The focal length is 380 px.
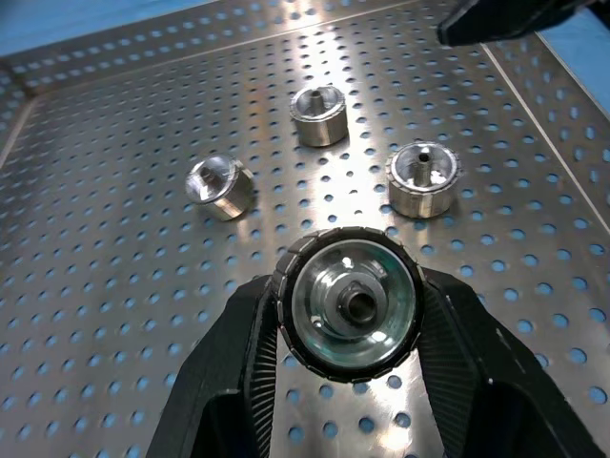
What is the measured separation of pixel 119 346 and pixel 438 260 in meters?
0.175

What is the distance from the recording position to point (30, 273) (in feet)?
0.796

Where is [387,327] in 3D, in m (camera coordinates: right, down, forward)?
(0.019, 0.023, 0.090)

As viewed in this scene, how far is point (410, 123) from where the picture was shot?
0.243 metres

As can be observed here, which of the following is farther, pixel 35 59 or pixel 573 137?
pixel 35 59

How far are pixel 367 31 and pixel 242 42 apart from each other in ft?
0.368

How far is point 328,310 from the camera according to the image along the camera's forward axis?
89mm

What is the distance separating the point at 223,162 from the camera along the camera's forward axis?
225 millimetres

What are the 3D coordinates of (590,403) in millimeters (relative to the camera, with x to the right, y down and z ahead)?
(113, 68, 149)

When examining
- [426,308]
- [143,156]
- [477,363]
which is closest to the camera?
[477,363]

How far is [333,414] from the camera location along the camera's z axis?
6.36 inches

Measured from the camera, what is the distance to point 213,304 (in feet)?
0.665

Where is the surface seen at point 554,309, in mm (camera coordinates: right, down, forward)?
(111, 35, 168)

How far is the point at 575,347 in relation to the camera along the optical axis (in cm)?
15.9

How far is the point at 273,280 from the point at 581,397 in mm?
141

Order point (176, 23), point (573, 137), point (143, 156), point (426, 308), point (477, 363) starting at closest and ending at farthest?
point (477, 363)
point (426, 308)
point (573, 137)
point (143, 156)
point (176, 23)

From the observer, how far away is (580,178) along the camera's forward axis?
0.639 feet

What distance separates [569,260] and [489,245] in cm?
3.6

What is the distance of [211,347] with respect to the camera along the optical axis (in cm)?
7.3

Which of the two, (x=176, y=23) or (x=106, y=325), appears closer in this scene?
(x=106, y=325)

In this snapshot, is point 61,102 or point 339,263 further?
point 61,102

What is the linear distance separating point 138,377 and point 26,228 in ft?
0.515

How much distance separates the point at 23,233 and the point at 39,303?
0.067 metres
